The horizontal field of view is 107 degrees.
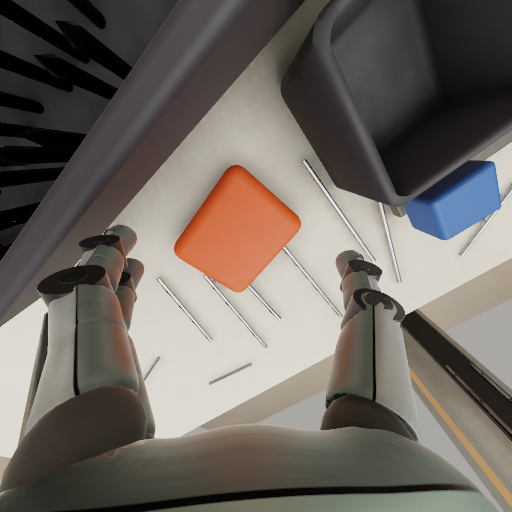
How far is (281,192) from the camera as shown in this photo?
0.21 meters

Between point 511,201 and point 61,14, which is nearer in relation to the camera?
point 61,14

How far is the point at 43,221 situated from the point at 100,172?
0.05 m

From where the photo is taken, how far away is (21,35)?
12.0 cm

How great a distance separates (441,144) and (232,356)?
38.3 centimetres

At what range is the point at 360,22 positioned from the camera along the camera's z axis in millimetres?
145

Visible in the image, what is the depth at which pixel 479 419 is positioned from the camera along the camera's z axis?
41.5 cm

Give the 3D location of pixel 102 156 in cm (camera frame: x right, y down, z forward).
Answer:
(-7.5, -4.9, 9.1)

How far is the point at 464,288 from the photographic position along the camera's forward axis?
53.31 inches

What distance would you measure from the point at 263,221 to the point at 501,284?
2.15m

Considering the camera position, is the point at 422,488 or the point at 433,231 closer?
the point at 422,488

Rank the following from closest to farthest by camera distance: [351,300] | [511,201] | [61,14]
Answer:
[351,300]
[61,14]
[511,201]

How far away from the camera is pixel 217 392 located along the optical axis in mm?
397

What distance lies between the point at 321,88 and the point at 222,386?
1.557 feet

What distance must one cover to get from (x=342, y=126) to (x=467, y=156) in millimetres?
85

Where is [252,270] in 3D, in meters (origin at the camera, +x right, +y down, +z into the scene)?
(-0.004, 0.017, 0.215)

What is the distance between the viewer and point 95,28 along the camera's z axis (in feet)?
0.40

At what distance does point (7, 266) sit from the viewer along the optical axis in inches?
4.50

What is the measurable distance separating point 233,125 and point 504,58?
19.4 centimetres

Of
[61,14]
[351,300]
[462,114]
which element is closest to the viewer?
[351,300]

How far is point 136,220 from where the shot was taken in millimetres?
212

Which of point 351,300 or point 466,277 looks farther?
point 466,277

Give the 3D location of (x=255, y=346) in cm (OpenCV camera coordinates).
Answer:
(-0.1, 16.2, 33.5)
